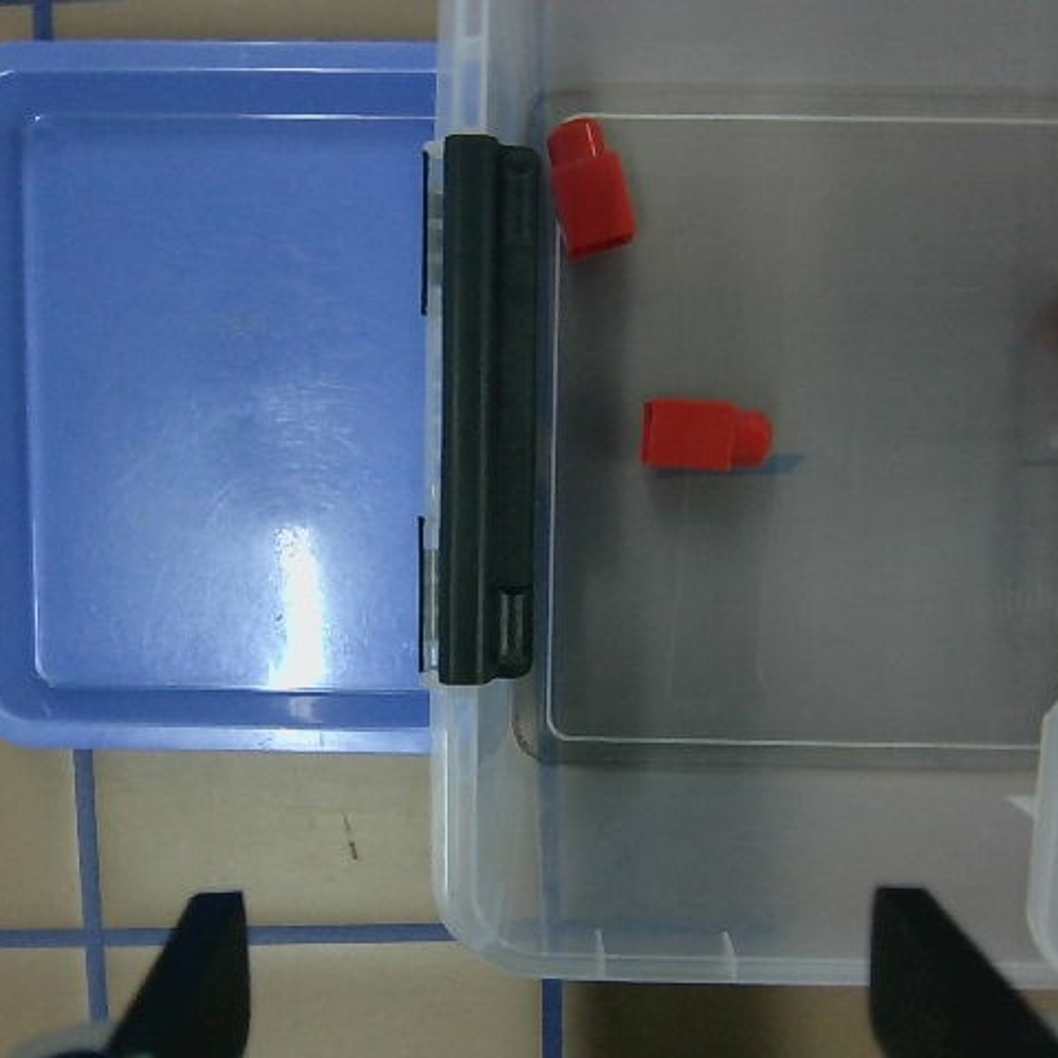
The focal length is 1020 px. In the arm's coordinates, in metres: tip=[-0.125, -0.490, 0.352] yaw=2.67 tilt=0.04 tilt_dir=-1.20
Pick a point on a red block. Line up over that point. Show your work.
Red block: pixel (688, 435)
Going straight down, the gripper lands at: (538, 658)
Offset right in the picture ≈ 0.072 m
Offset up in the picture ≈ 0.077 m
Picture right, in the arm's axes = (cos(yaw), sin(yaw)) = (cos(2.67), sin(2.67)) = (-0.891, 0.454)
Picture up, in the arm's axes = (-sin(yaw), cos(yaw)) = (-0.454, -0.891)
Move = offset right · picture right + offset up · picture up = 0.072 · (-0.891, 0.454) + 0.077 · (-0.454, -0.891) = (-0.099, -0.036) m
Goal = tip + move = (-0.125, -0.490) + (-0.099, -0.036) = (-0.224, -0.526) m
Distance to move = √((-0.099)² + (-0.036)²) = 0.105 m
Lined up to begin with (within 0.02 m)? 0.105 ≥ 0.02, so no
